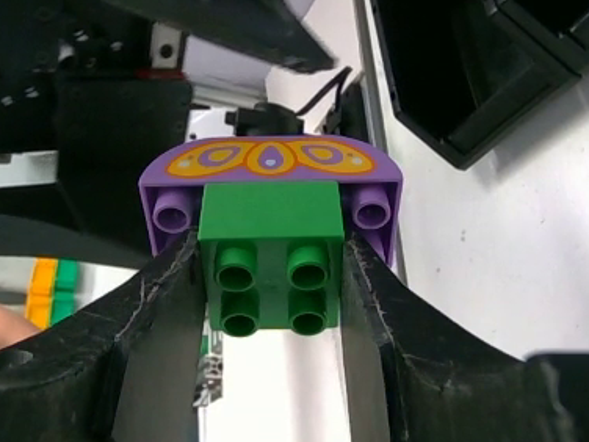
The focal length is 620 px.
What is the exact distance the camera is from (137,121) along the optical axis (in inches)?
8.89

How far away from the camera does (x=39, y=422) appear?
0.178 ft

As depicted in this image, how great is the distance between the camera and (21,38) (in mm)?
193

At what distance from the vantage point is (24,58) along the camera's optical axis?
197 mm

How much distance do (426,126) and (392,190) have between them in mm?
319

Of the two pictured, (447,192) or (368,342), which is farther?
(447,192)

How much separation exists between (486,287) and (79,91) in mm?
346

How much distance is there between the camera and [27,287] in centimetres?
242.3

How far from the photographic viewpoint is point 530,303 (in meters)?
0.42

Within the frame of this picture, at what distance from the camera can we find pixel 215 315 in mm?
145

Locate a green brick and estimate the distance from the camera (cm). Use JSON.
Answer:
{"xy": [270, 251], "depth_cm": 13.7}

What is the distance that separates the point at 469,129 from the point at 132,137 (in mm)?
280

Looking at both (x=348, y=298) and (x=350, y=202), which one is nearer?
(x=348, y=298)

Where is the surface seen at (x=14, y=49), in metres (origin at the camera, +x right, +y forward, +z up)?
(-0.091, 0.194, 0.056)

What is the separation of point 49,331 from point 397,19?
0.46 metres

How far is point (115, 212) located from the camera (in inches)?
8.50

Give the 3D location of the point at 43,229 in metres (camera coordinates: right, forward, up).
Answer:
(-0.084, 0.205, -0.003)

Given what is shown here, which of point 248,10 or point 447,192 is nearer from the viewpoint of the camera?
point 248,10
